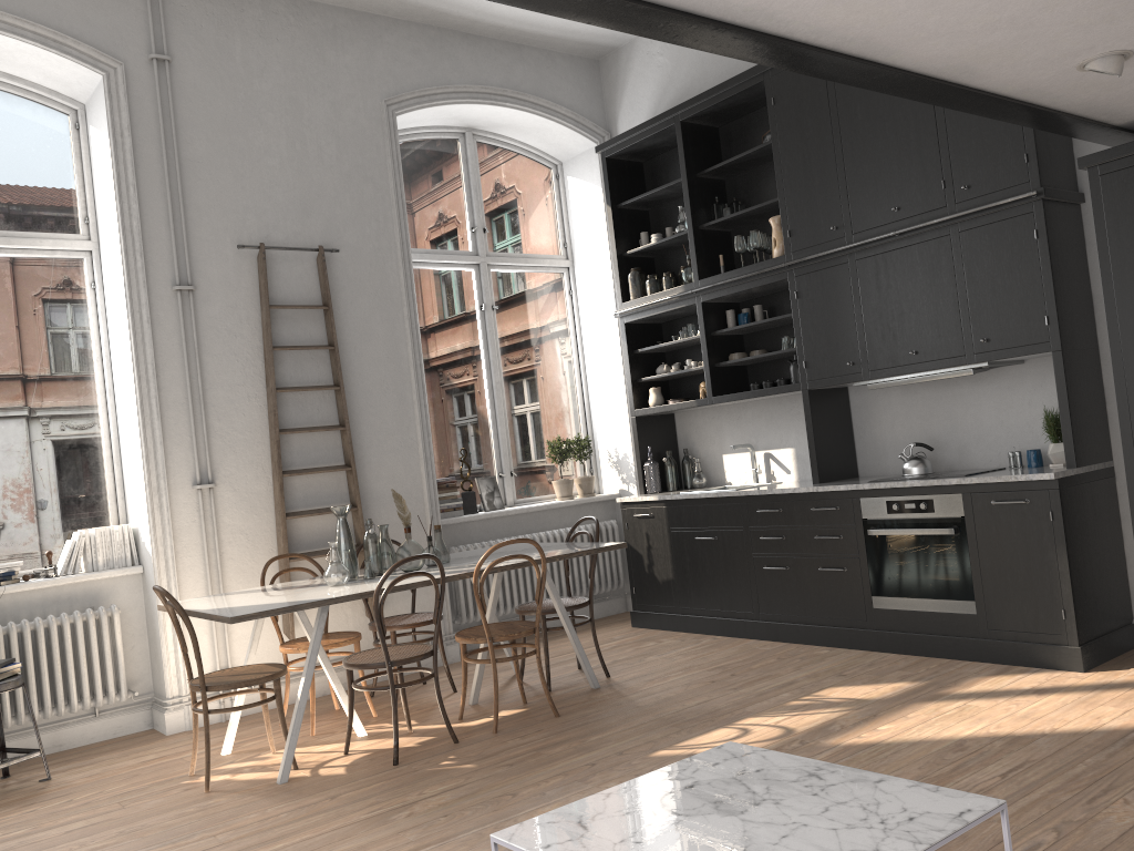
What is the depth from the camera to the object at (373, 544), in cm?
514.4
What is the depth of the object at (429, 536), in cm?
534.4
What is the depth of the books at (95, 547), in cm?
564.9
